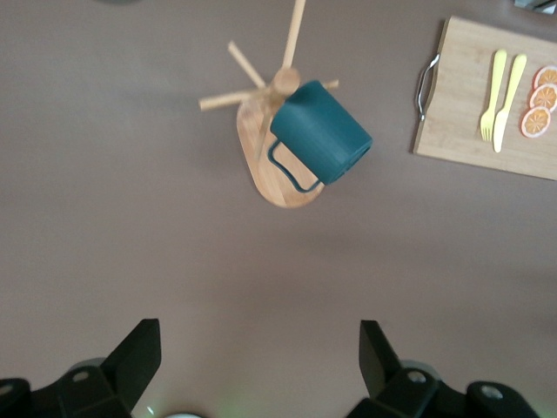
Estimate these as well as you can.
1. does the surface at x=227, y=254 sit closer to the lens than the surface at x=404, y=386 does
No.
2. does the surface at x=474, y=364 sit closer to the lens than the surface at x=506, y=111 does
No.
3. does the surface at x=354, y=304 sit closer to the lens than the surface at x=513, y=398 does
No.
